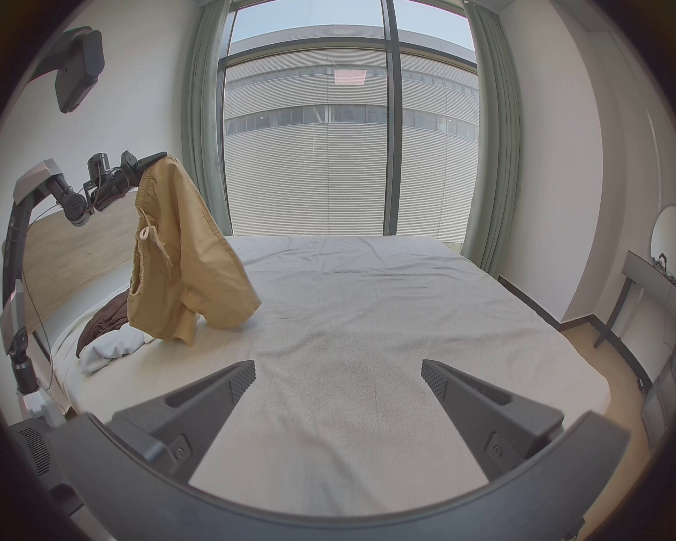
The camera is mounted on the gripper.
- What's the front-to-back distance from pixel (x=329, y=343) to pixel (x=314, y=201), relative to the camera?
- 104.9 centimetres.
- Using depth, how far is pixel (x=391, y=187) from pixel (x=452, y=253)?
- 66.0 centimetres.
- What's the range from the camera to pixel (x=401, y=107)?
- 101.2 centimetres.
- What is the direct line distance between pixel (x=239, y=122) and pixel (x=329, y=343)?
- 181.5 centimetres.
- what is distance of pixel (x=239, y=122) to the camera
- 117.2 centimetres.
- Work out how far pixel (x=391, y=187) is from the camera's viewpoint.
- 128.5 centimetres.
- What's the camera depth reading for pixel (x=343, y=161)?
- 133.0 centimetres.
